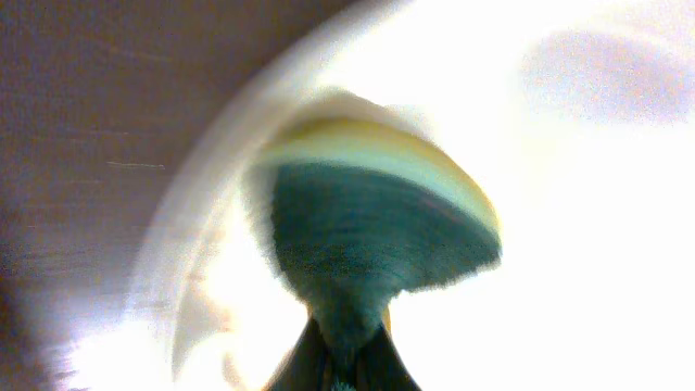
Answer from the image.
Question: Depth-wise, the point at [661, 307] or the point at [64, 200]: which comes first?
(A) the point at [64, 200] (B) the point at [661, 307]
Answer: A

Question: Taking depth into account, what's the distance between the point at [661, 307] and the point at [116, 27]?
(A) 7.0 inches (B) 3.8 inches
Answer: A

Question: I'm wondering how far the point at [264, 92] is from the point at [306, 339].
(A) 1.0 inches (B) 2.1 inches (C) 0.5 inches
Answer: B

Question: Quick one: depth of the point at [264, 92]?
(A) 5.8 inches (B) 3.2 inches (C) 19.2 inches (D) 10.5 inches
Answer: B

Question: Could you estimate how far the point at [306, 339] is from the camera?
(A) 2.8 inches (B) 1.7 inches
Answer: A

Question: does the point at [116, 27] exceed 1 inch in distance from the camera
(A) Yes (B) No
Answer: A

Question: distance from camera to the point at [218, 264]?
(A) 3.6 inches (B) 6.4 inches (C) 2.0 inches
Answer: A

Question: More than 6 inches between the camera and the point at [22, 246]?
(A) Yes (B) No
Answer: B

